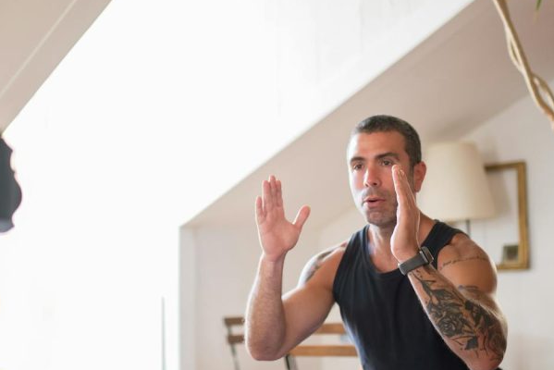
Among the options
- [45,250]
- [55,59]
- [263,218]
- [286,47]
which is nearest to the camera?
[263,218]

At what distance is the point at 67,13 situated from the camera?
6.52 feet

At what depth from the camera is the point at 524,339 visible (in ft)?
12.0

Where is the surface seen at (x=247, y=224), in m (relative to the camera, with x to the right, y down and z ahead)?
(-0.13, 0.18, 3.65)

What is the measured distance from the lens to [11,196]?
0.87 metres

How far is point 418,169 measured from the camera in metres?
1.98

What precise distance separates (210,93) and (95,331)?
122cm

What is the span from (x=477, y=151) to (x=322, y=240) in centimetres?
91

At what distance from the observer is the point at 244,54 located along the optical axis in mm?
3406

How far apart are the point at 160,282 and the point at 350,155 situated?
1.71 metres

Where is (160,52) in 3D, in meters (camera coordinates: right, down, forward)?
(-0.52, -0.59, 3.61)

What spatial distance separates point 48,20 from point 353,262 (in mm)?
950

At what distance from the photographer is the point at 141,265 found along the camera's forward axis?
11.5 feet

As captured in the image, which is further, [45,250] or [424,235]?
[45,250]

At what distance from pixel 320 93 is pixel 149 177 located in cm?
92

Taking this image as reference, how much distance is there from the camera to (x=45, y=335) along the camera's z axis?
3.97 m

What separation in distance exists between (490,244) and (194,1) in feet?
5.64

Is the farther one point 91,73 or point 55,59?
point 91,73

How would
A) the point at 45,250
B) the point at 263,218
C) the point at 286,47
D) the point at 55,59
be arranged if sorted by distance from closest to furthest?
the point at 263,218, the point at 55,59, the point at 286,47, the point at 45,250

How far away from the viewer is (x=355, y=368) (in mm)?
3968

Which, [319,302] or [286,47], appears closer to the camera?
[319,302]

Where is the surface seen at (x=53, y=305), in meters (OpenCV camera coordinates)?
(-1.10, 0.59, 3.92)

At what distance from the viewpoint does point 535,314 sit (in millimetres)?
3635
